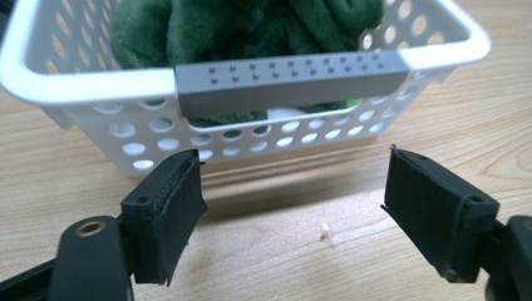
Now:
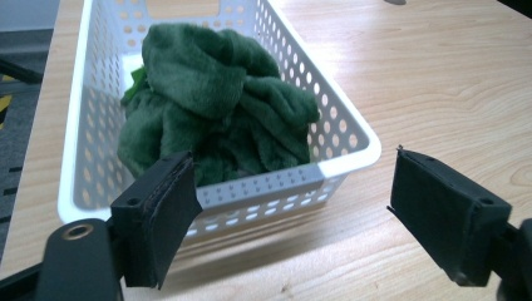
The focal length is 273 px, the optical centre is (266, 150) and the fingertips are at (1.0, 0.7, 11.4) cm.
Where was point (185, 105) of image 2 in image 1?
out of view
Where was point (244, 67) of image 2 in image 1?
out of view
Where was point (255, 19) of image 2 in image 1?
out of view
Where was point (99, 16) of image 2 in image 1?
out of view
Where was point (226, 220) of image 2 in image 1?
[252, 141]
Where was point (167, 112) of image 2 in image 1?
out of view
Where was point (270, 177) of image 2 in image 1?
[331, 58]
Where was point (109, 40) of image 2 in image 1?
out of view
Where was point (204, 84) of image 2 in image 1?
out of view
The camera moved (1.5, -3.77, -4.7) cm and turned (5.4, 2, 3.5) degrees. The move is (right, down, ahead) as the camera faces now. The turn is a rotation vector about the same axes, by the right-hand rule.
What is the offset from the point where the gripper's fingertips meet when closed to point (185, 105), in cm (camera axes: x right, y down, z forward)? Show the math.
Match in image 1: out of view, so can't triangulate
Depth by eye ~ 16.7 cm
Right of the camera = (x - centre x) * depth / focal length = (185 - 266) * 16.7 / 273 = -5.0 cm
Down from the camera = (y - centre y) * depth / focal length = (105 - 150) * 16.7 / 273 = -2.8 cm
From the fingertips = (right, down, depth) - fingertips = (-5.0, -2.8, 16.7) - (1.0, 0.7, 11.4) = (-6.0, -3.5, 5.3) cm
Between the fingers? no
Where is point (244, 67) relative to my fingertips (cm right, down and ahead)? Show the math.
Match in image 1: out of view, so can't triangulate
Depth by eye ~ 20.0 cm
Right of the camera = (x - centre x) * depth / focal length = (244 - 266) * 20.0 / 273 = -1.6 cm
Down from the camera = (y - centre y) * depth / focal length = (67 - 150) * 20.0 / 273 = -6.1 cm
From the fingertips = (right, down, depth) - fingertips = (-1.6, -6.1, 20.0) - (1.0, 0.7, 11.4) = (-2.6, -6.8, 8.6) cm
Between the fingers? no
